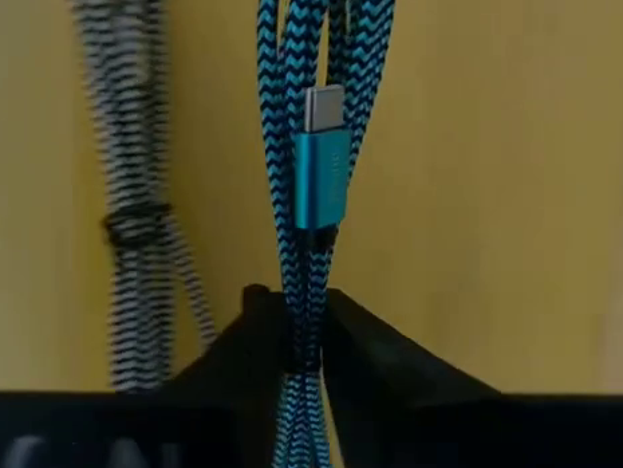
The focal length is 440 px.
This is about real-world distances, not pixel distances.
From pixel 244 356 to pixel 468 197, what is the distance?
0.090 m

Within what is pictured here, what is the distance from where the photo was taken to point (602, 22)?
0.422ft

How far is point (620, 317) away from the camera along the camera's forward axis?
0.471ft

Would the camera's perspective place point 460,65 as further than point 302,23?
Yes

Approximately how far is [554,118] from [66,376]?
0.166 m

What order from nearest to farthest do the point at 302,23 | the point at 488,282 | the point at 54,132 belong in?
the point at 302,23 → the point at 54,132 → the point at 488,282

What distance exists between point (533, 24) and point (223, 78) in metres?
0.088

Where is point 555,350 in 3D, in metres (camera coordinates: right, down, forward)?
(0.076, 0.037, 0.143)

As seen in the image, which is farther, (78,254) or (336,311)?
(78,254)

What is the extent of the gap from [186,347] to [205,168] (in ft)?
0.174

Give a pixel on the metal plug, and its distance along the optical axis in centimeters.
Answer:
(319, 168), 7.8 centimeters

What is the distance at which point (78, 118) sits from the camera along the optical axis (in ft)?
0.383

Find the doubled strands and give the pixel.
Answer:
[302,333]

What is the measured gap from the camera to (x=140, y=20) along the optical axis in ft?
0.357

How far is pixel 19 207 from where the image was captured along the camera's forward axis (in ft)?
0.394

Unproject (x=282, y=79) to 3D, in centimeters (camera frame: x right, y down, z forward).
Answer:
(-0.5, -2.7, 7.6)

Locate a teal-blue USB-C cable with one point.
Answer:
(312, 141)

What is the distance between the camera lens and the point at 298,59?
0.075 m

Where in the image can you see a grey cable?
(138,220)

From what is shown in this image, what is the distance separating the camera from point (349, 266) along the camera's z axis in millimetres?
132

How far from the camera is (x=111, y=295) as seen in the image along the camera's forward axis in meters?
0.125
